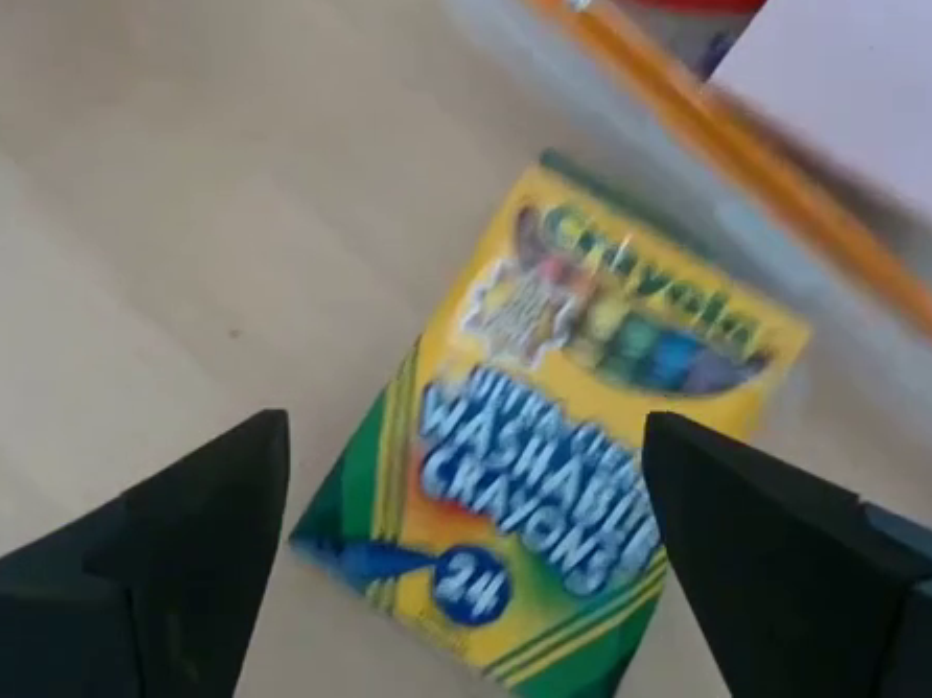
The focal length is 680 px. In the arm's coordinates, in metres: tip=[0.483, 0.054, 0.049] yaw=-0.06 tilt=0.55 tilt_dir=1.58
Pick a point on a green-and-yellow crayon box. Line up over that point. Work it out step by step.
Green-and-yellow crayon box: at (563, 469)
Going straight down, the gripper lands at: (473, 443)
Offset right in the picture ≈ 0.018 m
Offset up in the picture ≈ -0.005 m
Picture right, in the arm's axes = (cos(yaw), sin(yaw)) = (cos(-0.06), sin(-0.06)) = (0.998, -0.060)
Picture up, in the arm's axes = (-sin(yaw), cos(yaw)) = (0.060, 0.998)
Move = offset right * picture right + offset up * picture up = 0.018 * (0.998, -0.060) + (-0.005) * (0.060, 0.998) = (0.018, -0.006) m
Goal = tip + move = (0.483, 0.054) + (0.018, -0.006) = (0.501, 0.048) m
Length of the move = sqrt(0.018^2 + (-0.006)^2) = 0.019 m
Lined up before moving (within 0.02 m)? 0.019 < 0.02, so yes
